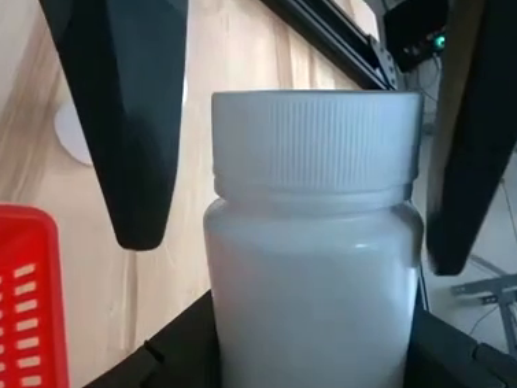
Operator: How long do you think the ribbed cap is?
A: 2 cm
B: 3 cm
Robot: B
